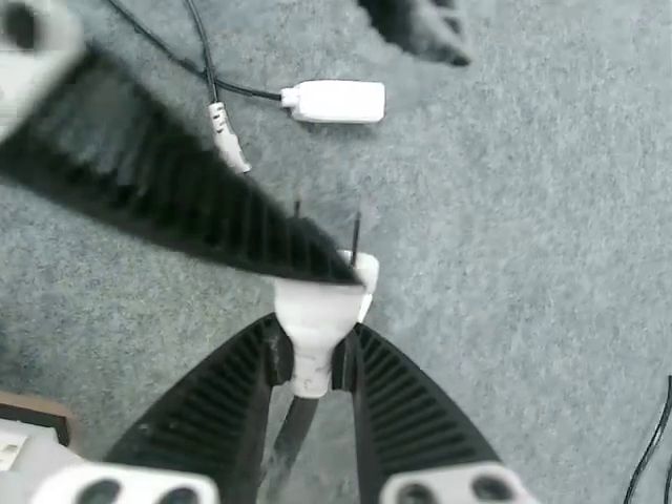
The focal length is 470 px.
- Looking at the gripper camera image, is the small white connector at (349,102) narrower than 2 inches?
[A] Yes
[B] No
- A
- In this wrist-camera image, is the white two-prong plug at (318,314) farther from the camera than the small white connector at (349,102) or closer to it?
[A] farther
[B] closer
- B
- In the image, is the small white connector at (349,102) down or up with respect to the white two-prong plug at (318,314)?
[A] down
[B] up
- B
